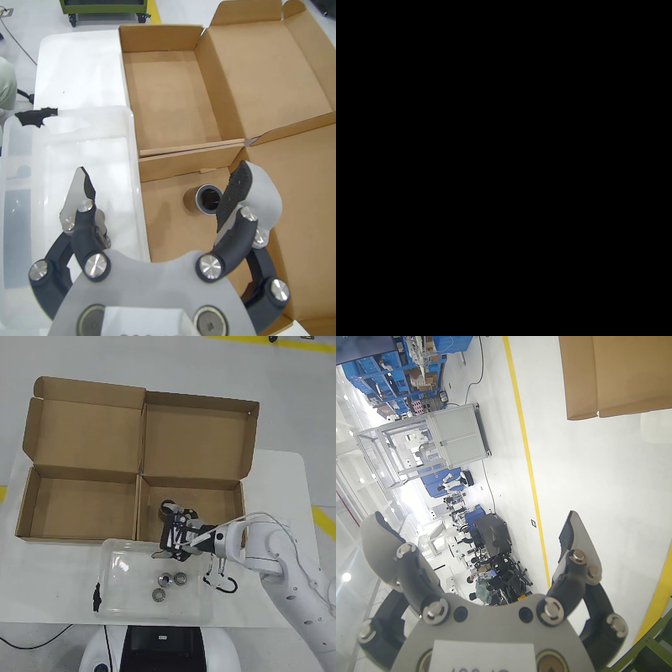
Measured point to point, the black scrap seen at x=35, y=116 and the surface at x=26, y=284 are 0.295 m apart.
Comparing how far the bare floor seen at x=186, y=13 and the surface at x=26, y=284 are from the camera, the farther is the bare floor seen at x=186, y=13.
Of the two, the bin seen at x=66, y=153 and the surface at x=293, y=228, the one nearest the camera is the surface at x=293, y=228.
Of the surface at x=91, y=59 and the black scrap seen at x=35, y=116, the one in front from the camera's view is the black scrap seen at x=35, y=116.
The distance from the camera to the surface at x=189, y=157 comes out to 0.276 m.
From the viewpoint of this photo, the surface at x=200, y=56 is 0.384 m away.
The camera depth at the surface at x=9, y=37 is 0.925 m.
